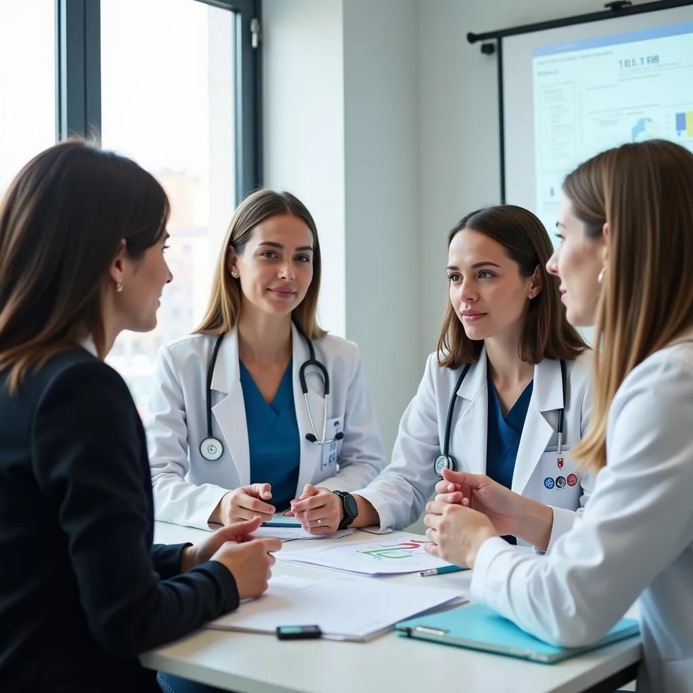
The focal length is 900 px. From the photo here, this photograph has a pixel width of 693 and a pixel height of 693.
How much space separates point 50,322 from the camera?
122 cm

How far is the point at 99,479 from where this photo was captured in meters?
1.11

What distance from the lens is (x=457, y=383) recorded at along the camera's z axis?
7.18 ft

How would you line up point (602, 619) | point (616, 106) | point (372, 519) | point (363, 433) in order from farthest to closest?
point (616, 106)
point (363, 433)
point (372, 519)
point (602, 619)

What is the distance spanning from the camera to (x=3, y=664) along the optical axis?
1.11m

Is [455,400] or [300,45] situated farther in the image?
[300,45]

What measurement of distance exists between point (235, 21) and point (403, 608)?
2806 mm

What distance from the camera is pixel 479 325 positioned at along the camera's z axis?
6.91 feet

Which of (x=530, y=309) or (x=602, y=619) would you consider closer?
(x=602, y=619)

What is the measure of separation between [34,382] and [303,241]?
1.36 meters

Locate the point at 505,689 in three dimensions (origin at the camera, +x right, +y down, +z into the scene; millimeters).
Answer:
(180, 389, 1021)

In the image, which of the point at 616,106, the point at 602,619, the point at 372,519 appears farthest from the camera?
the point at 616,106

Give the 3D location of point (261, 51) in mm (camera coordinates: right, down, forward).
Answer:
(-337, -1170, 3572)

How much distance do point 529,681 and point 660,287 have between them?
0.53 m

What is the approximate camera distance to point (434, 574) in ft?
4.96

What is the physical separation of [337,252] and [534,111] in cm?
91

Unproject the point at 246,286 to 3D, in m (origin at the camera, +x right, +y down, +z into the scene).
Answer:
(-0.27, -0.16, 2.42)

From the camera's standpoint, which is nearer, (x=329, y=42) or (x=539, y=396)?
(x=539, y=396)

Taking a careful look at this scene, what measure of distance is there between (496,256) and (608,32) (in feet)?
5.00

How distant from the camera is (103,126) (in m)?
2.97

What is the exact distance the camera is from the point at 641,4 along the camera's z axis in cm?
314

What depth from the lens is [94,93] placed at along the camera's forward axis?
9.45 ft

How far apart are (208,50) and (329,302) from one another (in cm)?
108
